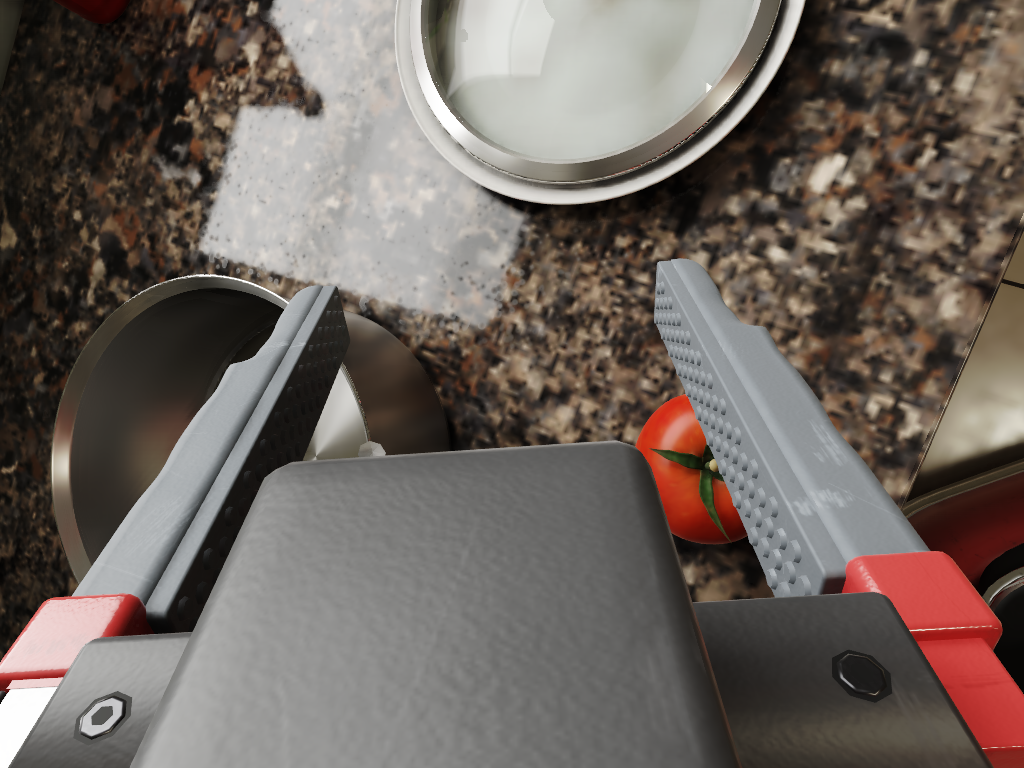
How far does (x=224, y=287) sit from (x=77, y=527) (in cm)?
14.3

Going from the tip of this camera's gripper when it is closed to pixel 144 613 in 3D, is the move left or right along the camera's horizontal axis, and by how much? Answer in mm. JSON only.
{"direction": "left", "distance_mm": 43}

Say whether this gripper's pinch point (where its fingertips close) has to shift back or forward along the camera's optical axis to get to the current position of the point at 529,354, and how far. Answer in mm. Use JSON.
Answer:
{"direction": "forward", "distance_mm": 165}

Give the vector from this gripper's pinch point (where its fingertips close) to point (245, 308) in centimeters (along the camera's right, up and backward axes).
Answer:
(-13.8, 1.9, -17.3)

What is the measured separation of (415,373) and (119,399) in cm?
15.5

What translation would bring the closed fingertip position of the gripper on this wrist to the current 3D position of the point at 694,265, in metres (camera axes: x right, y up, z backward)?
(0.048, 0.008, 0.011)

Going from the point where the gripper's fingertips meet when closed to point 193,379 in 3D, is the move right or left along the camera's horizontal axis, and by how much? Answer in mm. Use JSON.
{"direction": "left", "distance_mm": 182}

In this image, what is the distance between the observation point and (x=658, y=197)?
31.3 cm

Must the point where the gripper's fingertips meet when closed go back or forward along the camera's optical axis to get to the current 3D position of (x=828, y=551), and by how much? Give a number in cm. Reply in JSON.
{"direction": "back", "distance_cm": 8.7}

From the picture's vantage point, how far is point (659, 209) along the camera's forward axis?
31.2 centimetres

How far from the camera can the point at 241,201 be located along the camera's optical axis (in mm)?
390

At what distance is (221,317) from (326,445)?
0.089 metres

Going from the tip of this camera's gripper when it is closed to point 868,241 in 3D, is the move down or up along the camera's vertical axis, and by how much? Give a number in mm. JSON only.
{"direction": "up", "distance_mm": 42}

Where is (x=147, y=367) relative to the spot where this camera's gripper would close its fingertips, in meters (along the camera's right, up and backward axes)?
(-0.189, -0.013, -0.170)

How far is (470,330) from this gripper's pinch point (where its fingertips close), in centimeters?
17.7

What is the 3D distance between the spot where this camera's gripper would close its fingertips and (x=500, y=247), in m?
0.178

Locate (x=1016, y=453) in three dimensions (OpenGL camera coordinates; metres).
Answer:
(0.809, -0.112, -1.027)

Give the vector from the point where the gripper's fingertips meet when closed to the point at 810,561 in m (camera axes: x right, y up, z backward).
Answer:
(0.041, -0.044, 0.086)

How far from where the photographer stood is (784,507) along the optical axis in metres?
0.089

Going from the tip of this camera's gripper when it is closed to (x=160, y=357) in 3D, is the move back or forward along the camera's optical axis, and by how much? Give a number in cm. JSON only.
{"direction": "forward", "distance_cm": 17.3}
